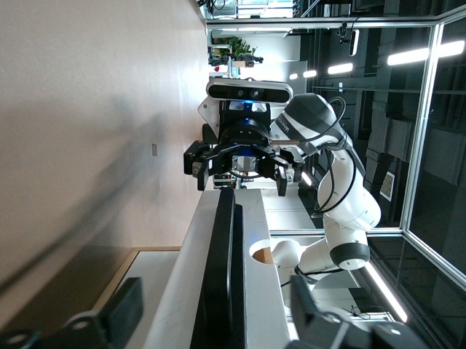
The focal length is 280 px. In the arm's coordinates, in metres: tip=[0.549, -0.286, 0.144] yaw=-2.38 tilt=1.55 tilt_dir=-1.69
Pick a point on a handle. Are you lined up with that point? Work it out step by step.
Handle: pixel (222, 276)
Going straight down, the gripper lands at: (204, 284)
Error right in the picture ≈ -0.008 m, ignoring height (the point only appears right of the landing spot because of the viewpoint)
Error up in the picture ≈ 0.002 m
Picture right, in the arm's axes = (cos(yaw), sin(yaw)) = (cos(-2.38), sin(-2.38)) = (-0.724, -0.690)
Picture up, in the arm's axes = (-sin(yaw), cos(yaw)) = (0.690, -0.724)
Move = error right × picture right + error up × picture up = -0.008 × (-0.724, -0.690) + 0.002 × (0.690, -0.724) = (0.007, 0.004) m
Target = tip + move = (0.549, -0.286) + (0.007, 0.004) = (0.556, -0.282) m
Distance to move = √(0.007² + 0.004²) = 0.008 m
Lined up (within 0.02 m)? 0.008 < 0.02, so yes
